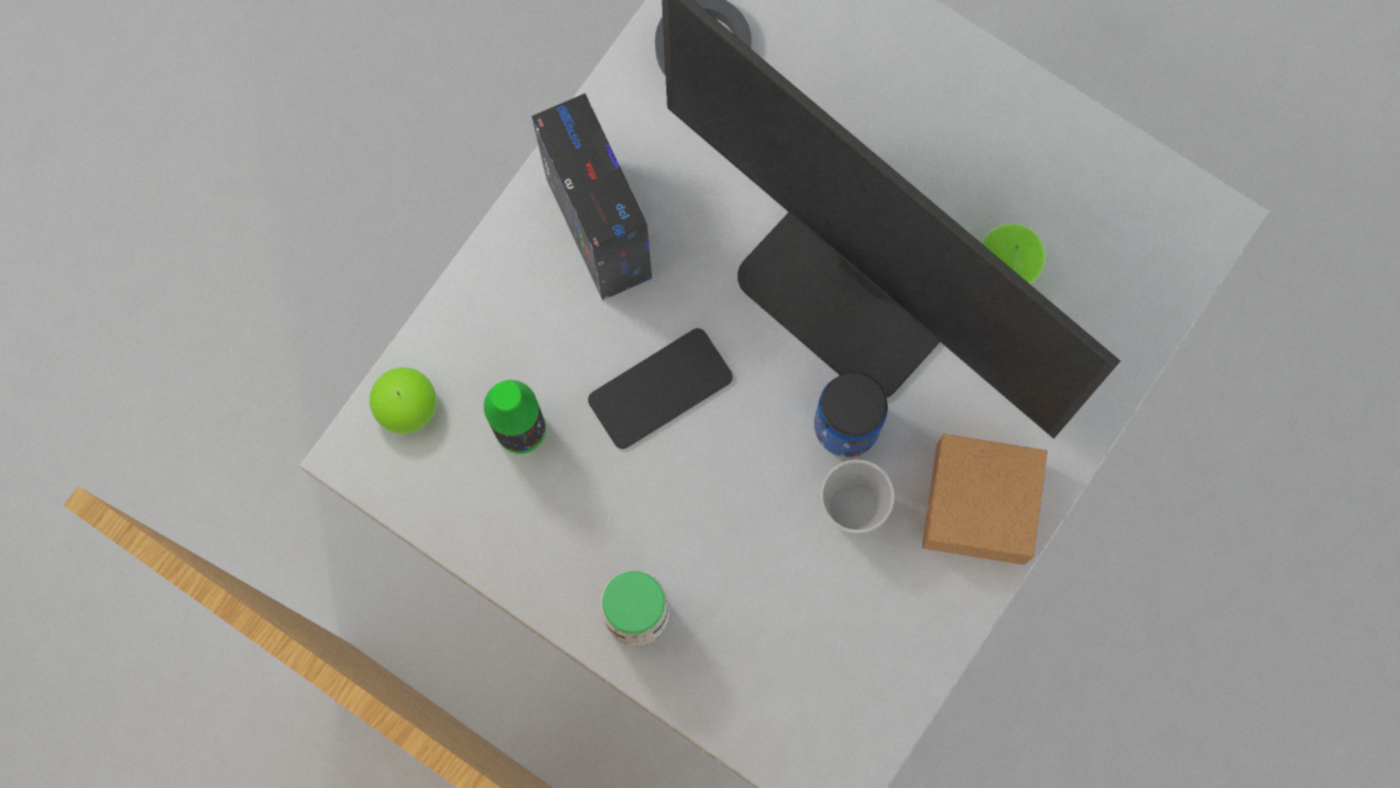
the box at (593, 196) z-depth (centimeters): 210
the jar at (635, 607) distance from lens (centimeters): 211
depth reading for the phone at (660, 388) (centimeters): 227
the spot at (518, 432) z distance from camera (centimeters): 215
